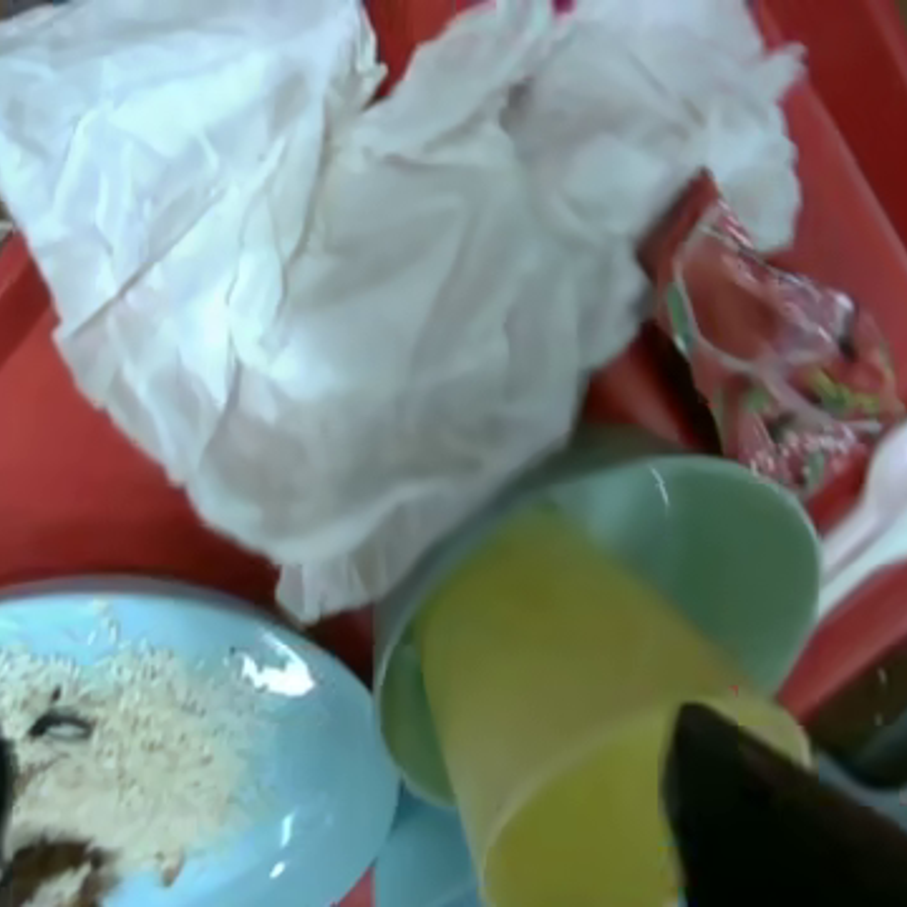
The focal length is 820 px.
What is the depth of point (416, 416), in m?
0.17
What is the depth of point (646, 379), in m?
0.22
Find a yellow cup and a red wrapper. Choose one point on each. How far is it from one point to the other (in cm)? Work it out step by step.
Yellow cup: at (588, 694), depth ≈ 15.8 cm
Red wrapper: at (779, 353), depth ≈ 20.8 cm
Difference across the image ≈ 9.7 cm
Depth difference = 20.8 − 15.8 = 5.0 cm
Straight-line distance = √(difference across the image² + depth difference²) = √(9.7² + 5.0²) = 10.9 cm
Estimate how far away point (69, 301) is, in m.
0.15
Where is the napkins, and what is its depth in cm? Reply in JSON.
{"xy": [336, 253], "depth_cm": 15.4}
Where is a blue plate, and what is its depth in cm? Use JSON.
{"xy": [341, 772], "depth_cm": 26.2}
